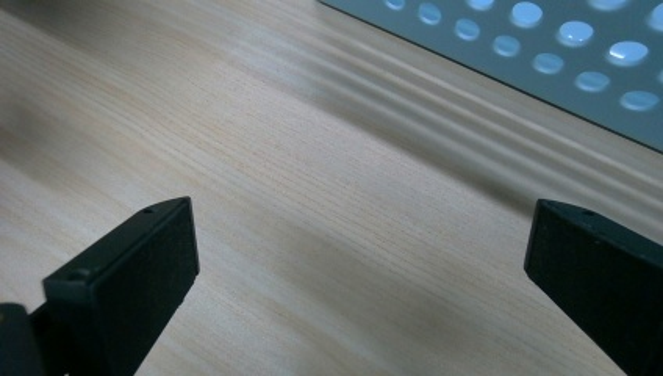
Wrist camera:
From the camera's point of view, is the point at (491, 116) more than 7 cm away? Yes or no?
yes
Could you estimate how far the point at (576, 140) is from the camera? A rough figure will do.
~13 cm
distance from camera to the point at (168, 273)? A rough figure will do.
~7 cm
what is distance of the point at (332, 97) to the camera
A rough figure will do.
~15 cm
